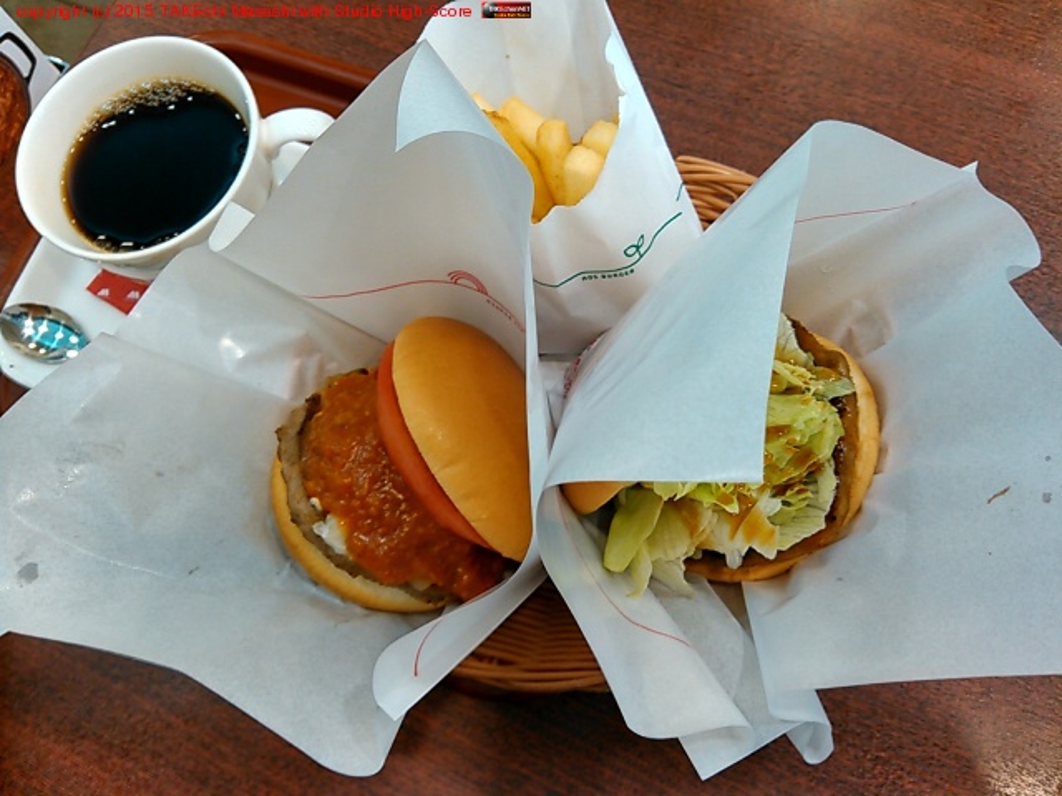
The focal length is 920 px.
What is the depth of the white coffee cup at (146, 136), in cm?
34.1
